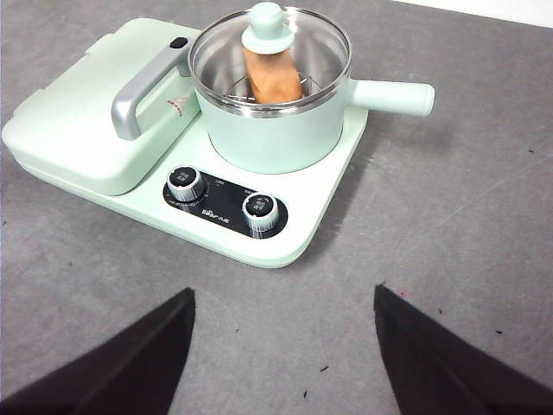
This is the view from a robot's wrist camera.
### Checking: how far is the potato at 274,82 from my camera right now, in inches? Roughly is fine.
It's roughly 15 in from the lens.

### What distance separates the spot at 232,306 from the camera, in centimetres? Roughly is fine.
38 cm, roughly.

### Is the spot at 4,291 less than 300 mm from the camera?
nope

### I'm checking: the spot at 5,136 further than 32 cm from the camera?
yep

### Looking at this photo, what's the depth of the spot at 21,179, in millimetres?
Its depth is about 490 mm.

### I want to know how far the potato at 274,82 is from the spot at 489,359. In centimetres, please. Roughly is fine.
I get 34 cm.

